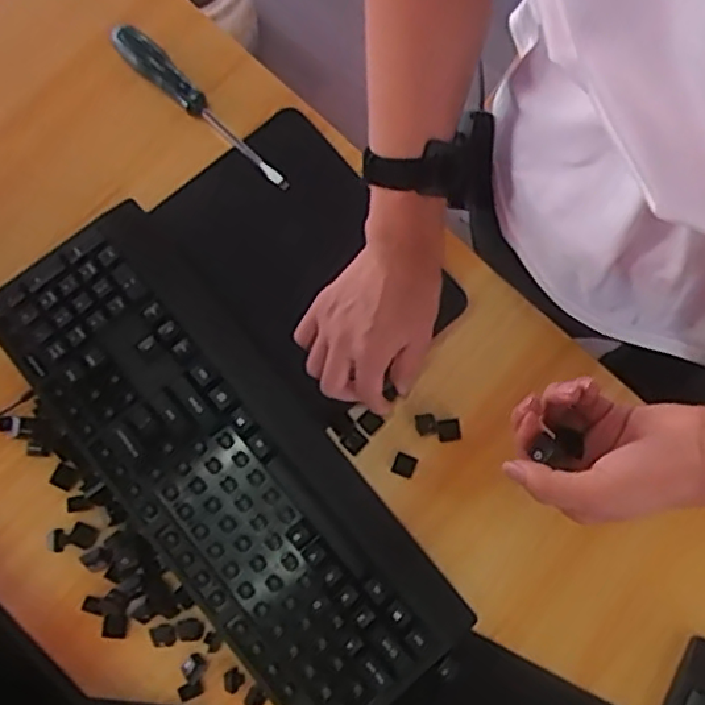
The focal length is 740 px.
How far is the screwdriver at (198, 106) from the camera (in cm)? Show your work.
Opposite edges: (117, 25), (282, 190)
True size across the line of sight ≈ 20.1 cm
Size in pixels = √((282 - 117)² + (190 - 25)²) = 233 px
Depth = focal length · true size / size in pixels = 740 · 20.1 / 233 = 63.8 cm
